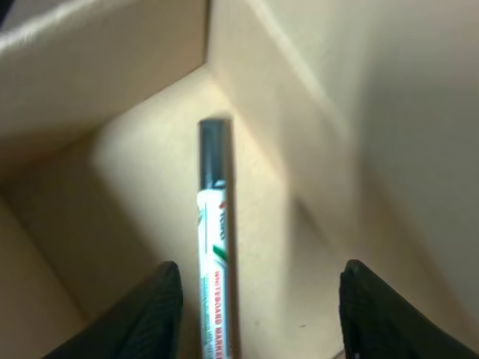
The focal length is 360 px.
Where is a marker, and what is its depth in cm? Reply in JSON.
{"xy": [214, 130], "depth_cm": 20.0}
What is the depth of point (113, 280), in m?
0.19
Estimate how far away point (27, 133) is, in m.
0.15
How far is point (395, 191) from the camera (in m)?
0.12
